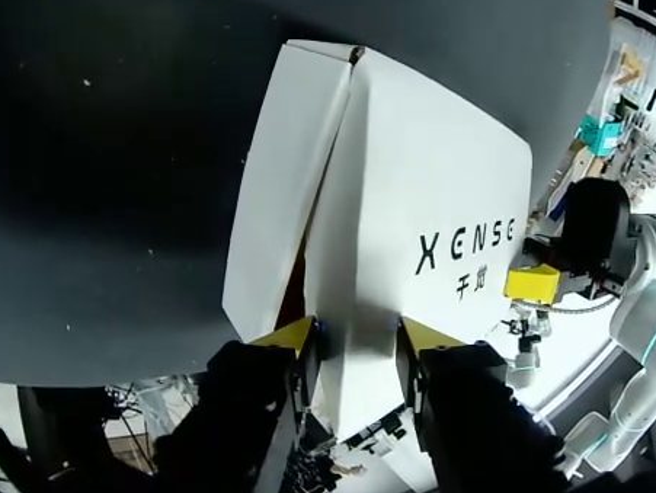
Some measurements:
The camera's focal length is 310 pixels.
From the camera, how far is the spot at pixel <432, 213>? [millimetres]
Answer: 111 mm
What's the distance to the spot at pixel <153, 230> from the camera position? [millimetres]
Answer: 114 mm
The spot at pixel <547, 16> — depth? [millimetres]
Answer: 163 mm
